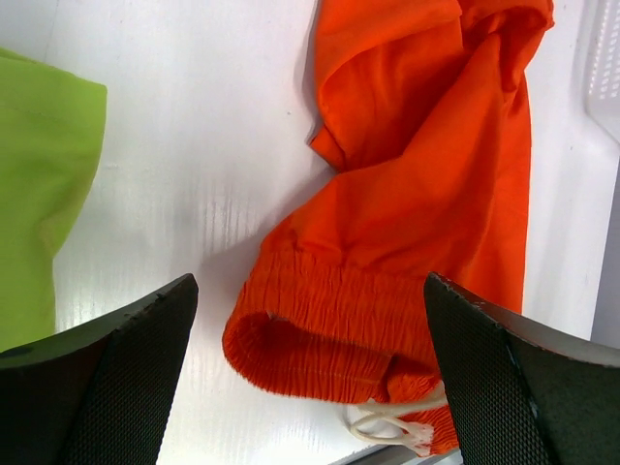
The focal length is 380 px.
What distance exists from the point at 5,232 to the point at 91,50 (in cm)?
9.1

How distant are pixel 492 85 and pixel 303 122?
147 millimetres

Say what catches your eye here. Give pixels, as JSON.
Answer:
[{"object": "pale drawstring", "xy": [387, 422]}]

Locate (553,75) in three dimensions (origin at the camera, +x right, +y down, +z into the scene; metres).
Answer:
(0.288, -0.188, 0.447)

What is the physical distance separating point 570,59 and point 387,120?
356 millimetres

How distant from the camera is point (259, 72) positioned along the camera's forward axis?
0.220m

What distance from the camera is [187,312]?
137mm

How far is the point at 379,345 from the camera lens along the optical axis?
20.2 centimetres

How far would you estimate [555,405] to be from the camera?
6.8 cm

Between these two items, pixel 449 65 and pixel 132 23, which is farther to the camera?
pixel 449 65

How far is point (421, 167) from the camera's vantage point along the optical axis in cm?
24.2

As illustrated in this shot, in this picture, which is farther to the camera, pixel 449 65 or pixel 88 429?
pixel 449 65

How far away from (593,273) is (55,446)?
0.761 m

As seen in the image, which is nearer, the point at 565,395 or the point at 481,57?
the point at 565,395

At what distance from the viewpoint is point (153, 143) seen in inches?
7.50

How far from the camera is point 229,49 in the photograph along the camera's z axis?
8.18 inches

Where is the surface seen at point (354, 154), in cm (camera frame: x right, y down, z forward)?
(2.8, -5.4, 26.2)

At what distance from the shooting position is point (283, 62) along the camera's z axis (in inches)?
8.99
